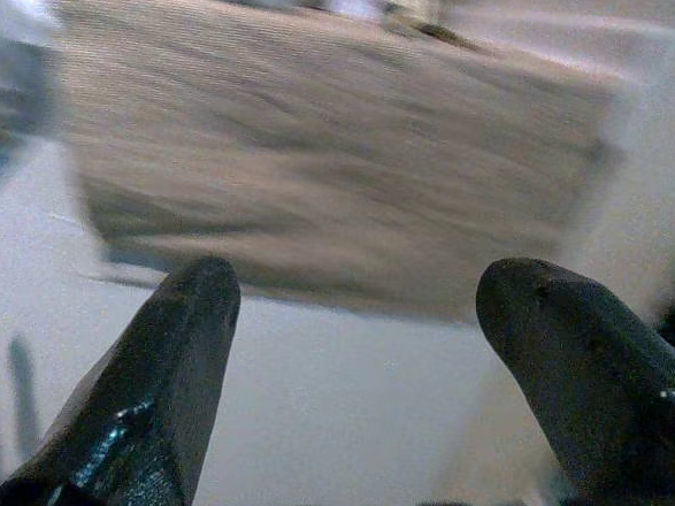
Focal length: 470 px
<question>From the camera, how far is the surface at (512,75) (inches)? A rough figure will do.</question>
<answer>Around 11 in.</answer>
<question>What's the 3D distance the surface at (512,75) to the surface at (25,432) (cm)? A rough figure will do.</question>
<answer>I get 52 cm.</answer>
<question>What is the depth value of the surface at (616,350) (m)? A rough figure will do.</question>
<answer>0.07 m from the camera.</answer>
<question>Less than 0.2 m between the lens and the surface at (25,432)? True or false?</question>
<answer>False</answer>
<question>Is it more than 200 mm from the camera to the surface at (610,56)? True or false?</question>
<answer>True</answer>
